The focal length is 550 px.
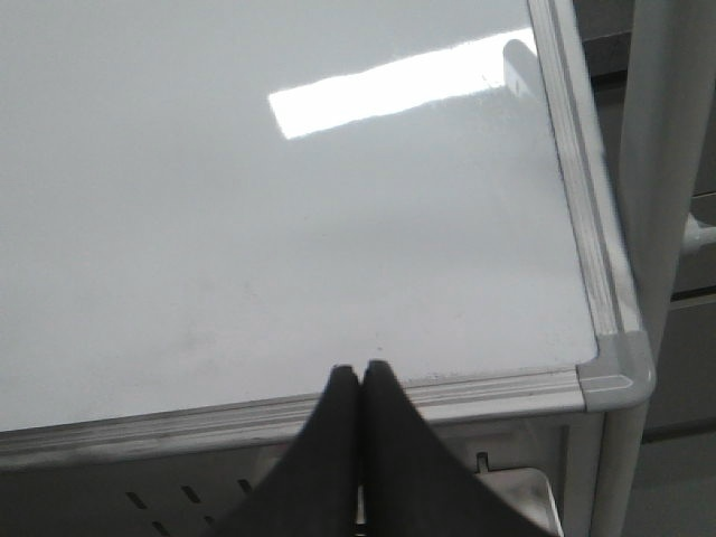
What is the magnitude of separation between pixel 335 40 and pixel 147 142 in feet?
0.359

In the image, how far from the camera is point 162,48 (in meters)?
0.286

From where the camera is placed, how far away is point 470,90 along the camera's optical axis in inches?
10.76

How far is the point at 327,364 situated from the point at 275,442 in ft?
0.140

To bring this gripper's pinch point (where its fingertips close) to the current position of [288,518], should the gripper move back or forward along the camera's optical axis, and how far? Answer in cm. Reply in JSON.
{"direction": "back", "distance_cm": 5.3}

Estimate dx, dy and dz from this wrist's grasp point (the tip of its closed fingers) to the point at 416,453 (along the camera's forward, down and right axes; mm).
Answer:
(-38, -4, 7)

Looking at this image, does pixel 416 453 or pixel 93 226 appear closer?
pixel 416 453

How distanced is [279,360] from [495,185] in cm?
13.3

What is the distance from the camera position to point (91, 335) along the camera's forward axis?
0.270 m

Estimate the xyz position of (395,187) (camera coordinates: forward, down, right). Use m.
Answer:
(0.269, -0.034, 0.016)

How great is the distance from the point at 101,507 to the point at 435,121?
330 millimetres

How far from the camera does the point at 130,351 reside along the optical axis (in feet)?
0.878

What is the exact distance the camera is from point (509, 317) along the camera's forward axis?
0.250 metres

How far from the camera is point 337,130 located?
27.7 centimetres

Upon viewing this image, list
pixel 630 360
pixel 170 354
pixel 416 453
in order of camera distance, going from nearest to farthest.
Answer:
1. pixel 416 453
2. pixel 630 360
3. pixel 170 354

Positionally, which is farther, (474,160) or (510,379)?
(474,160)

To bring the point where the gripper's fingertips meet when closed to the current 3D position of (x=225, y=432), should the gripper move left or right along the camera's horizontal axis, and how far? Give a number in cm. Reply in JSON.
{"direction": "left", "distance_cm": 6.4}

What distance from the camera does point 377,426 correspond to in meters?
0.087

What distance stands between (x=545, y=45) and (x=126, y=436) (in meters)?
0.276

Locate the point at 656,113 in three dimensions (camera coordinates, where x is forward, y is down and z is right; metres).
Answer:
(0.201, -0.052, 0.107)

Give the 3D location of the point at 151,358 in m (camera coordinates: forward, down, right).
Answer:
(0.266, 0.049, -0.102)

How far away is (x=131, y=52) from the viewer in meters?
0.286

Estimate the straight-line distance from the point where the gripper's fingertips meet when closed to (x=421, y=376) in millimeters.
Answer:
137

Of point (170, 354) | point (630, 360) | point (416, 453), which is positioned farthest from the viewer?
point (170, 354)

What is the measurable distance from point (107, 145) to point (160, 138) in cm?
2.7

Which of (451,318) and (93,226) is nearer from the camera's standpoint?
(451,318)

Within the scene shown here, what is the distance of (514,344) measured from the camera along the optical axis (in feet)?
0.810
